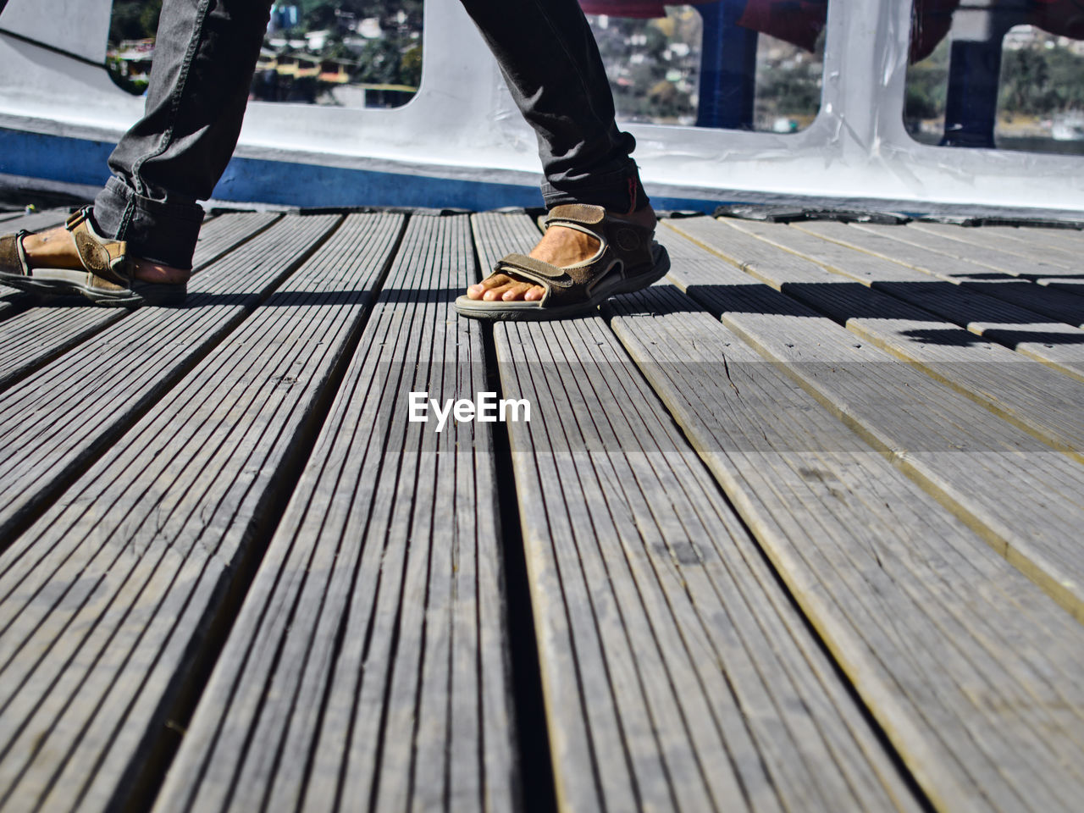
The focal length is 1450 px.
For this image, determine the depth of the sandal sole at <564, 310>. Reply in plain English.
The depth is 6.2 feet.

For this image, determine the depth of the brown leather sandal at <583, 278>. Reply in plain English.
The depth is 6.3 feet.

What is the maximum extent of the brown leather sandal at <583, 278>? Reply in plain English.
Best guess, 0.9 feet.

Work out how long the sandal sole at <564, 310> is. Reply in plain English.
Around 0.9 feet long.

